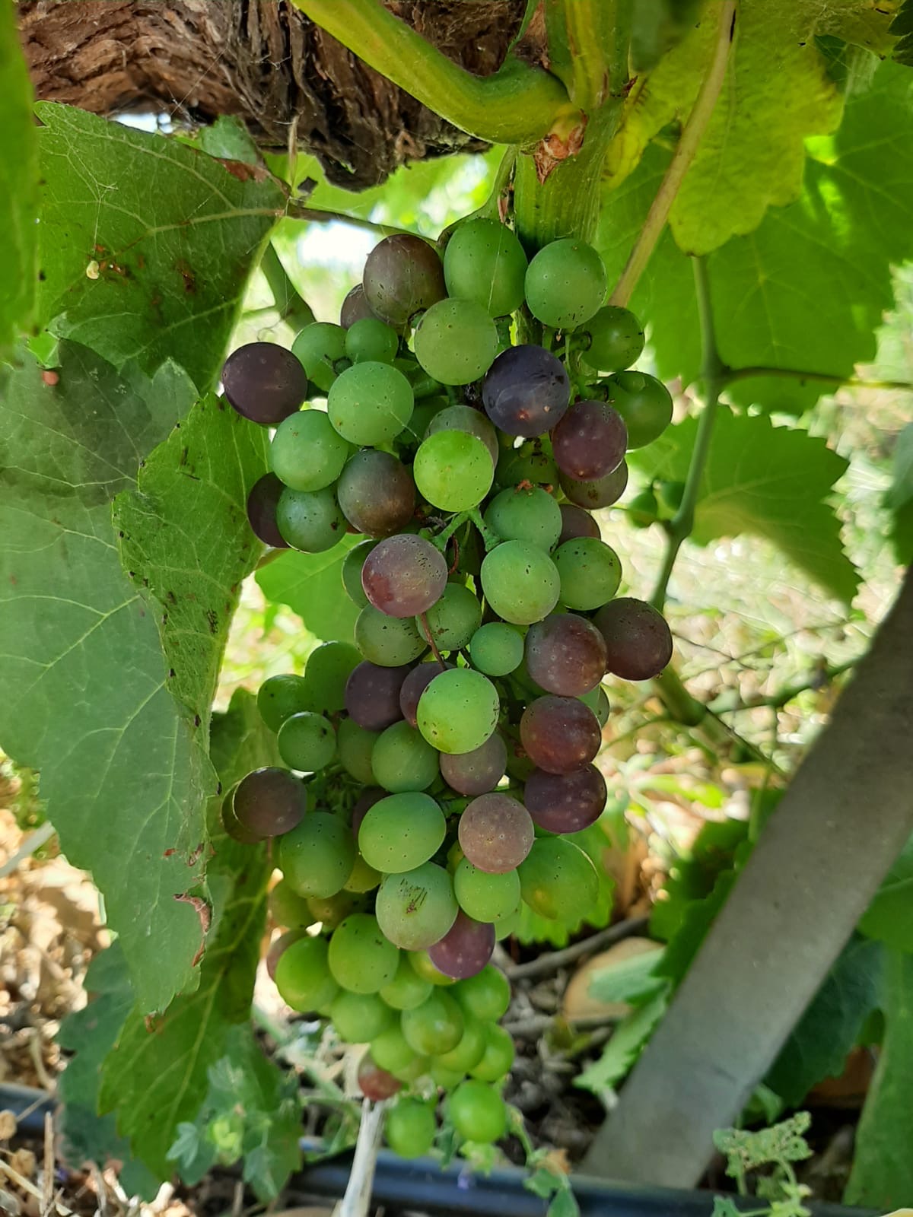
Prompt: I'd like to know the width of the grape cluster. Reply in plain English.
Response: About 72 millimetres, judging by the image.

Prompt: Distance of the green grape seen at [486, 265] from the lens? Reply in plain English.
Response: 205 millimetres.

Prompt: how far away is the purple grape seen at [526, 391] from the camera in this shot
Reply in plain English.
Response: The camera is 201 millimetres from the purple grape seen at [526, 391].

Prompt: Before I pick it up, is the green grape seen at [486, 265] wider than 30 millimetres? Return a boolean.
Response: False

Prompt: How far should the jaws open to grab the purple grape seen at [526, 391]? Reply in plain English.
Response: Close to 15 millimetres.

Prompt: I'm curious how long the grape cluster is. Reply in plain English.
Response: It's about 169 millimetres long.

